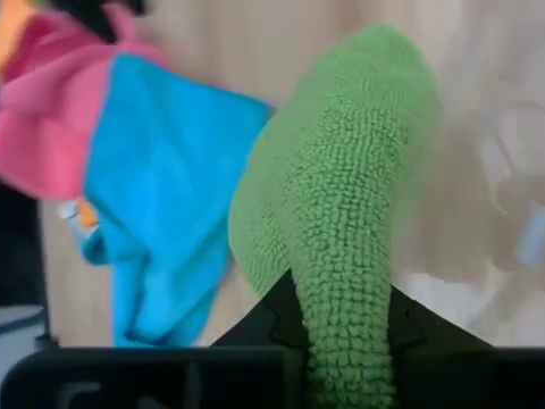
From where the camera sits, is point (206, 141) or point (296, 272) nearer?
point (296, 272)

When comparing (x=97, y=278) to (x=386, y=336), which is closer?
(x=386, y=336)

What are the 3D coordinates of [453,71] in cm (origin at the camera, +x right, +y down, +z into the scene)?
(11.3, -8.3, 22.3)

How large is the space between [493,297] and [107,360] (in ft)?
0.769

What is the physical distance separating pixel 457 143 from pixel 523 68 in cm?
5.4

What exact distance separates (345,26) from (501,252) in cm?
18.4

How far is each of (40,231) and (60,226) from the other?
0.053 meters

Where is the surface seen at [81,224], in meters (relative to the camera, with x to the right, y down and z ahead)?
(-0.204, 0.021, 0.408)

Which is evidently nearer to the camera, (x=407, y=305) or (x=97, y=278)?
(x=407, y=305)

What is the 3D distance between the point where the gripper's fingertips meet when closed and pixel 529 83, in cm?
18.1

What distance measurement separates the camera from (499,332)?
21.1 cm

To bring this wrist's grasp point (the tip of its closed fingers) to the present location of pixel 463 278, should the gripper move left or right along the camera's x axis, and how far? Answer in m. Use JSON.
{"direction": "right", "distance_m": 0.102}

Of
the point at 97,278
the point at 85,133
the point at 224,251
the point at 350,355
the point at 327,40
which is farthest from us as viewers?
the point at 97,278

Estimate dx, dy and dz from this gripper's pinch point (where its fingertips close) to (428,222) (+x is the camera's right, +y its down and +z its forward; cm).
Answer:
(8.4, -0.8, 12.5)

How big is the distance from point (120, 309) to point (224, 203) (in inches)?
6.04

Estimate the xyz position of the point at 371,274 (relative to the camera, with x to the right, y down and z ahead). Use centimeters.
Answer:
(2.0, 1.4, 7.3)

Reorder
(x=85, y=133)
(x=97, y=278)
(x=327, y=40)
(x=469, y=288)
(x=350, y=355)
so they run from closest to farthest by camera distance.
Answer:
(x=350, y=355) < (x=469, y=288) < (x=327, y=40) < (x=85, y=133) < (x=97, y=278)

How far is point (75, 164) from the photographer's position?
1.188 ft

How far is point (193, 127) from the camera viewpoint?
324mm

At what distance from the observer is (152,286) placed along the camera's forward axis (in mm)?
343

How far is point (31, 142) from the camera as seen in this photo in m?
0.360

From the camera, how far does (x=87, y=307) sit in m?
0.453

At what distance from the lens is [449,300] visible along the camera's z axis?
22.7 cm

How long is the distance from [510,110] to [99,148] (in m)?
0.330

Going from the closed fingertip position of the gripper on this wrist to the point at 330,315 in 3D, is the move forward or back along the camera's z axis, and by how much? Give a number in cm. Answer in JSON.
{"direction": "back", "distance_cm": 4.0}

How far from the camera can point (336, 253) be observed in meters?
0.074

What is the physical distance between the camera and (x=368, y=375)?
0.206 feet
